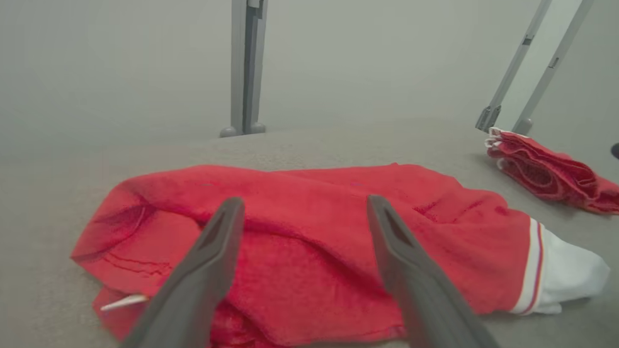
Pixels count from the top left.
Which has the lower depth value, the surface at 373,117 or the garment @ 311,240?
the garment @ 311,240
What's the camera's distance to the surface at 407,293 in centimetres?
7.3 cm
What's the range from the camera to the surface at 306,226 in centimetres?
19.0 cm
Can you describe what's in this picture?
Two dark gripper fingers are in front of a crumpled red cloth with a white end on a grey surface, with another bundle of red fabric off to the right and metal posts behind.
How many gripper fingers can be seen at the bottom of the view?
Two
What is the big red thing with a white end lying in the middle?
A crumpled piece of red fabric
